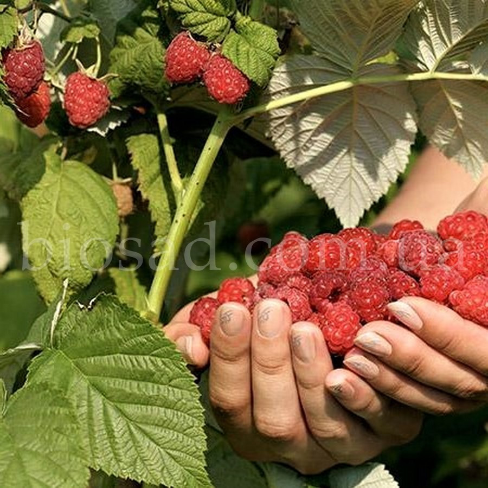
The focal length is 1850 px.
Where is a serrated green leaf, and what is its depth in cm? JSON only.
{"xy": [342, 133], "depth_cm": 80.0}
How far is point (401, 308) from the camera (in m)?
0.707
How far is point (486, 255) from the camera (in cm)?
74.1
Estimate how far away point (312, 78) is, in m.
0.770
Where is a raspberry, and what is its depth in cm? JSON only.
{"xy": [85, 100], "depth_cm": 75.5}
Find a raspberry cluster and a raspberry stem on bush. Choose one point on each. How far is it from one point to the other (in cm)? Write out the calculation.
Raspberry cluster: at (205, 69), depth ~ 72.8 cm
Raspberry stem on bush: at (187, 210), depth ~ 75.3 cm
Gap across the image ~ 5.6 cm
Depth gap = 75.3 - 72.8 = 2.5 cm
Total distance = sqrt(gap across the image**2 + depth gap**2) = sqrt(5.6**2 + 2.5**2) = 6.1 cm
